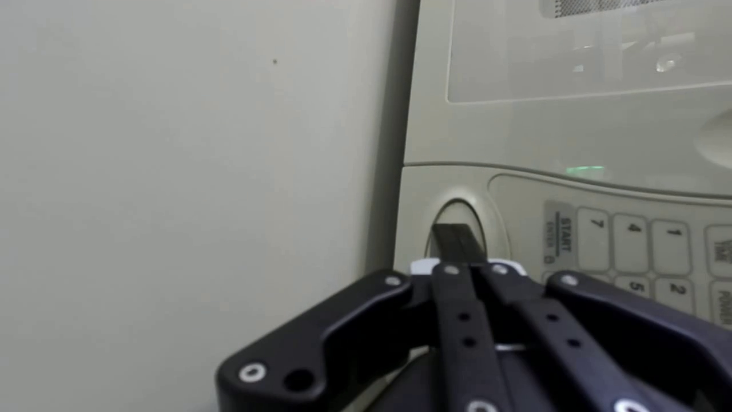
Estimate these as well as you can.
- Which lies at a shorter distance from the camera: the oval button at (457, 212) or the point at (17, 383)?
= point at (17, 383)
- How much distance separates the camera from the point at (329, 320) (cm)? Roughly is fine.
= 10
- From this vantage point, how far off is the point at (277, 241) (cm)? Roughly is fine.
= 14
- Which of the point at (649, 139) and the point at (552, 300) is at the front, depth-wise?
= point at (552, 300)
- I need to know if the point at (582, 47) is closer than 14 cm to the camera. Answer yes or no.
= No.
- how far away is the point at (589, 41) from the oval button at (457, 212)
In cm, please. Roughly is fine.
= 10
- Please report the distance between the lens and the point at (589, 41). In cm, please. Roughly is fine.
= 19
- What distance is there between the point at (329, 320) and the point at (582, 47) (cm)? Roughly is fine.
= 17
